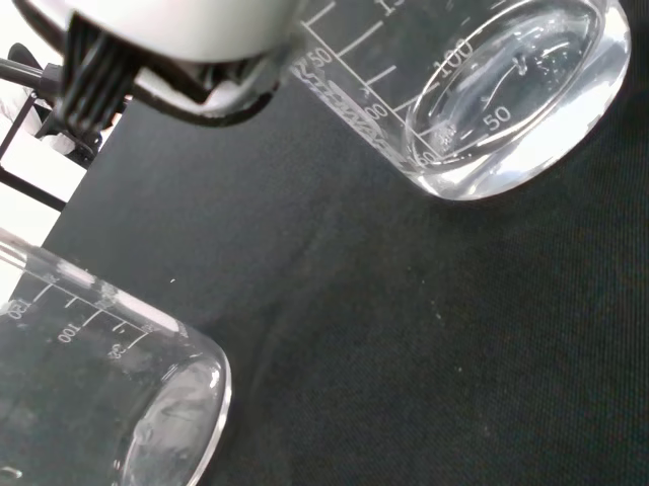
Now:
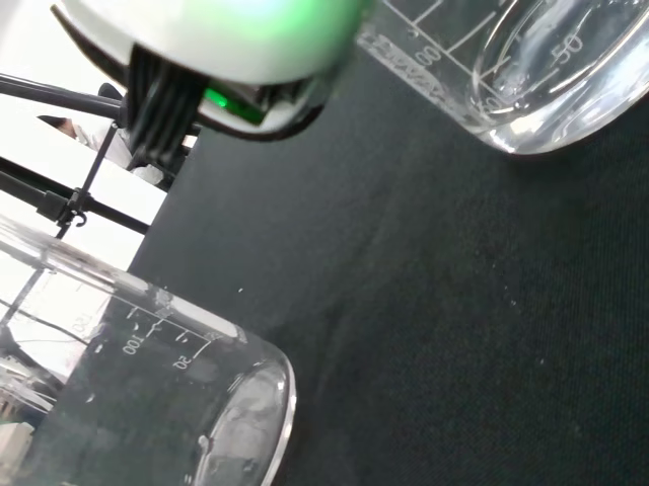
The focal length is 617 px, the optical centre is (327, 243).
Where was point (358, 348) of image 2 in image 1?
[293, 347]
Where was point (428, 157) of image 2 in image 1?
[366, 172]
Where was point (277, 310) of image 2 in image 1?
[211, 303]
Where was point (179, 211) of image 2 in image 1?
[100, 190]
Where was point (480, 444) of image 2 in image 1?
[403, 439]
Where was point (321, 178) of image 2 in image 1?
[260, 178]
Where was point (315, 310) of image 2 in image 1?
[251, 307]
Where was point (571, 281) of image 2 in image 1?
[488, 302]
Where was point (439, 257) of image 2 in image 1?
[373, 268]
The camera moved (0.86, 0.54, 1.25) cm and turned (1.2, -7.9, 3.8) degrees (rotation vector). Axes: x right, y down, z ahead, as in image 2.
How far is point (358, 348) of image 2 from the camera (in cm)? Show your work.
In image 1: (293, 347)
Lens distortion: small
With the camera's turn undone = (293, 347) rotated by (-1.2, 7.9, -3.8) degrees = (386, 360)
Shift in x = 386 - 358 = 28 px
Pixels from centre = 386 - 327 = 59 px
Depth = (focal length × move right - pixels from centre × move ahead) / shift = (617 × 0.86 - 59 × 1.25) / 28 = (530.62 - 73.75) / 28 = 456.87 / 28 = 16.3 cm
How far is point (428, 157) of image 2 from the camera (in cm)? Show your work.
In image 1: (366, 172)
Lens distortion: small
With the camera's turn undone = (366, 172) rotated by (-1.2, 7.9, -3.8) degrees = (448, 179)
Shift in y = 179 - 157 = 22 px
Pixels from centre = 179 - 243 = -64 px
Depth = (focal length × move down - pixels from centre × move ahead) / shift = (617 × 0.54 - (-64) × 1.25) / 22 = (333.18 - (-80)) / 22 = 413.18 / 22 = 18.8 cm
